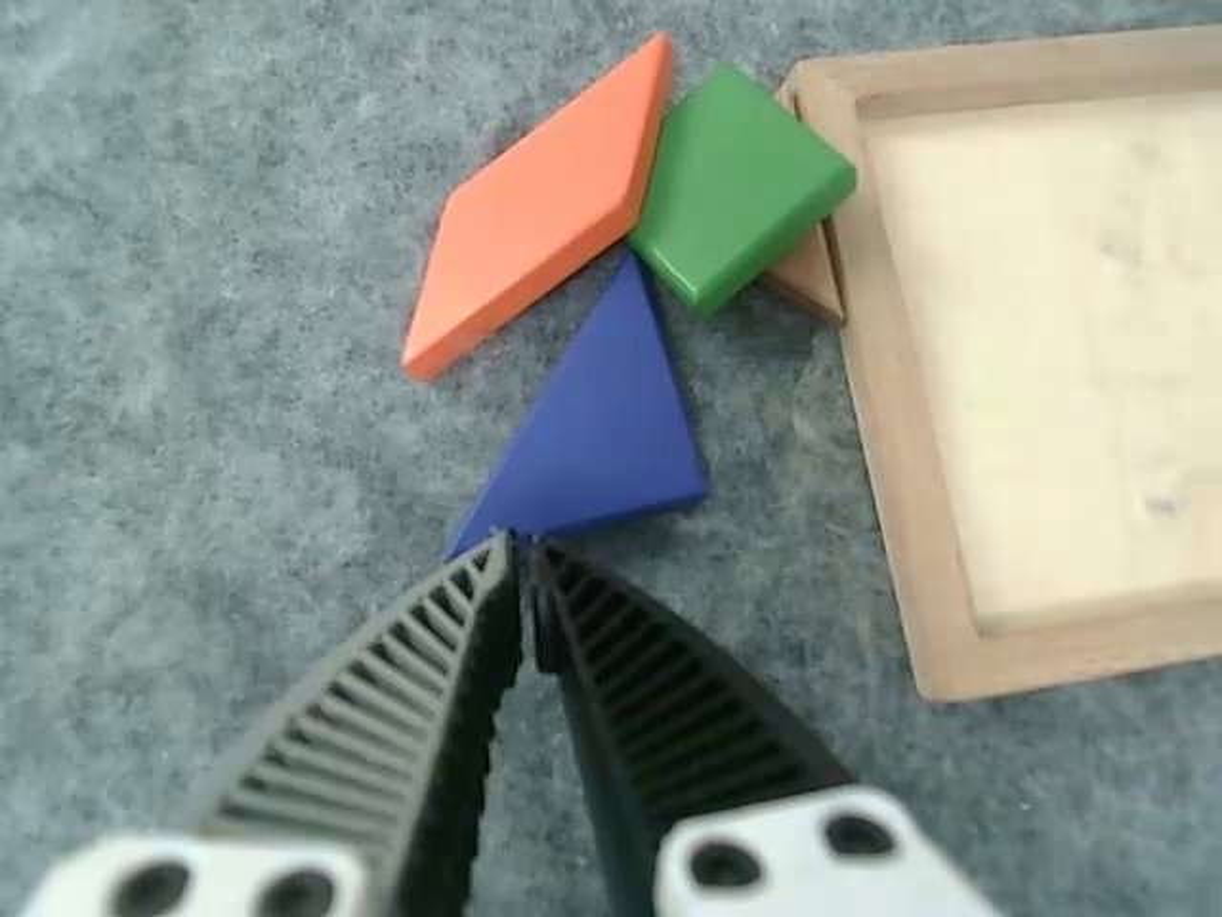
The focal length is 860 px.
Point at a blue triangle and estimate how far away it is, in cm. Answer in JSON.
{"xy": [602, 419], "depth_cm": 14.7}
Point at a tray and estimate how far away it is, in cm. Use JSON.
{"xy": [900, 442], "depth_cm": 15.3}
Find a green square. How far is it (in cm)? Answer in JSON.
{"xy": [739, 182], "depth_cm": 14.7}
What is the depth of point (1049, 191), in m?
0.172
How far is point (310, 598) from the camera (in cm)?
14.8
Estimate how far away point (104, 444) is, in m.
0.151
